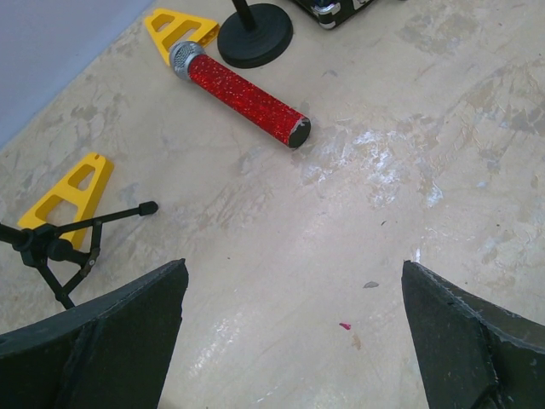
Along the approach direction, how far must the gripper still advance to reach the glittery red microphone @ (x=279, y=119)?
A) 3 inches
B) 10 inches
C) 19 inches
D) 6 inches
B)

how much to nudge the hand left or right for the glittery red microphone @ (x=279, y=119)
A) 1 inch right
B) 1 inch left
B)

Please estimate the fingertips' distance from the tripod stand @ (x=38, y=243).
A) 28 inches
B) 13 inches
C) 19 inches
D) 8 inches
B)

